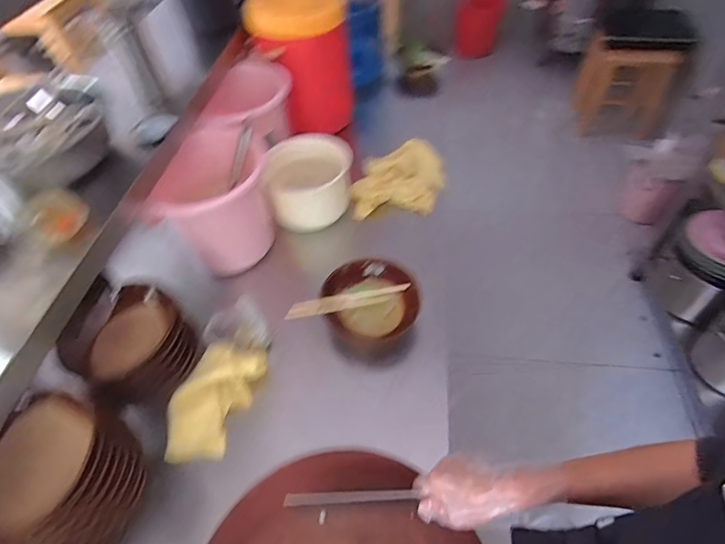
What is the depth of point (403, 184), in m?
1.01
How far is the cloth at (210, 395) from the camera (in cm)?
71.2
